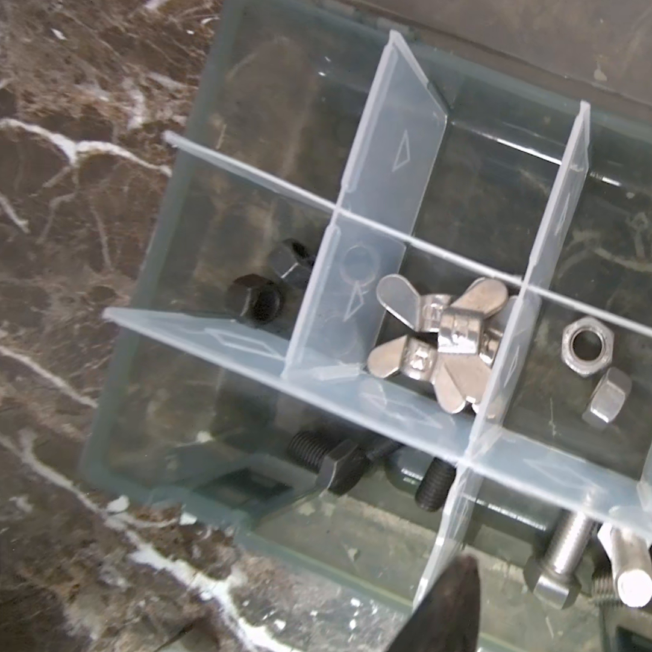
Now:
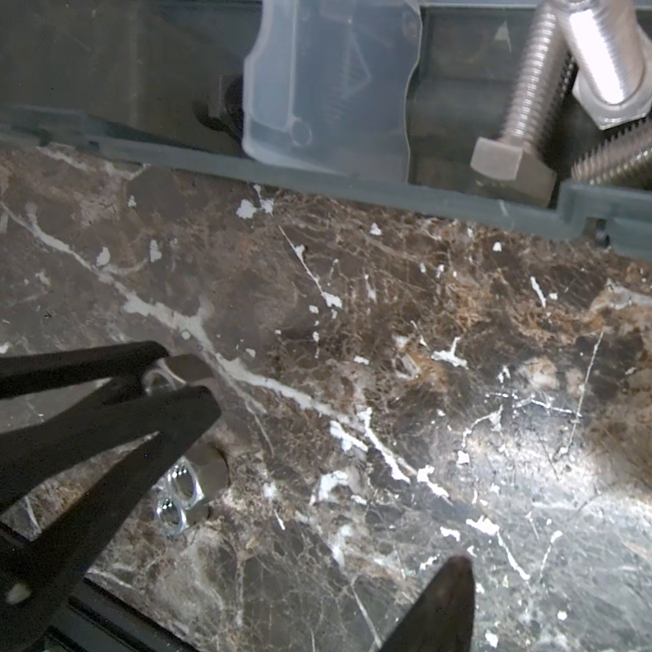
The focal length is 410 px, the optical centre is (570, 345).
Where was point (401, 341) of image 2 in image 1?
hidden
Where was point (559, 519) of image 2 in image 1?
out of view
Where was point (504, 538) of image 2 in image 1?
out of view
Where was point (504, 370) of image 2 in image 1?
out of view
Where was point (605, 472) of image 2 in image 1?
out of view
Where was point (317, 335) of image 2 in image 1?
[354, 624]
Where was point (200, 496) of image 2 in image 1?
out of view
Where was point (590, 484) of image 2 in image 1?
out of view
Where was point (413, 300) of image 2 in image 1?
hidden
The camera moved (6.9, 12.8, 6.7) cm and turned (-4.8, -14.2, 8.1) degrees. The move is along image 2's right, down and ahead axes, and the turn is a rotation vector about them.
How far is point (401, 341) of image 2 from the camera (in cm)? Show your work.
In image 1: hidden, so can't triangulate
Estimated depth ≈ 15.8 cm
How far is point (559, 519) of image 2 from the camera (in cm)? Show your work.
In image 1: out of view, so can't triangulate
Estimated depth ≈ 14.6 cm
